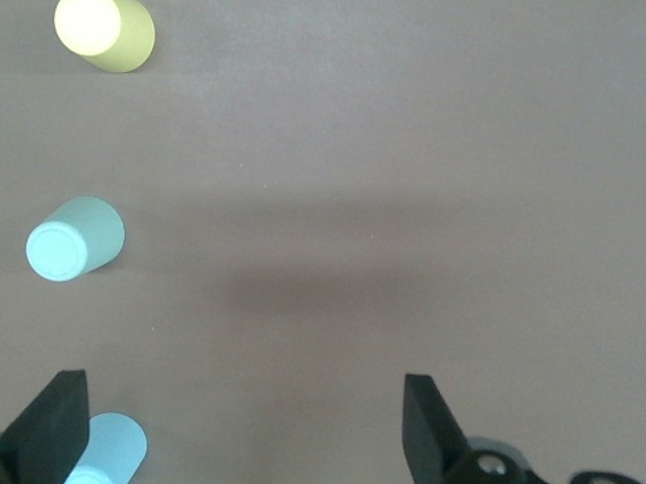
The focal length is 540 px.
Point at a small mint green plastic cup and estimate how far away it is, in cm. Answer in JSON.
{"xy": [79, 238], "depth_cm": 47.9}
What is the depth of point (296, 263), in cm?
56.7
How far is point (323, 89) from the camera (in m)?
0.538
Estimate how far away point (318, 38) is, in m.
0.530
